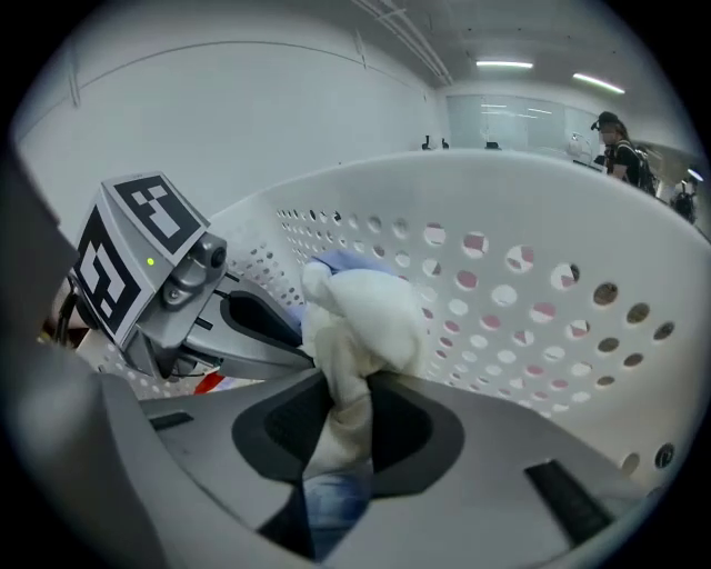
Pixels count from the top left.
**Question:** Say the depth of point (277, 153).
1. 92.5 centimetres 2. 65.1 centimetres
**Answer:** 1

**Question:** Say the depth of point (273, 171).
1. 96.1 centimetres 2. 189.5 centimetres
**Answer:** 1

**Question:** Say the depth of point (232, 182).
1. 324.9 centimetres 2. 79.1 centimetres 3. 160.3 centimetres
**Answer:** 2

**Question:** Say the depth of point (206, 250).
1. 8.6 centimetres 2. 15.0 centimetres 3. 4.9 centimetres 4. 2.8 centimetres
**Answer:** 1

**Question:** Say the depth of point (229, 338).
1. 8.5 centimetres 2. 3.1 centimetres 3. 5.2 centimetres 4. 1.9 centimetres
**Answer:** 1

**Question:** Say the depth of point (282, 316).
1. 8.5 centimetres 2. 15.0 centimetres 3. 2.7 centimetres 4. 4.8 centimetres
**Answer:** 2

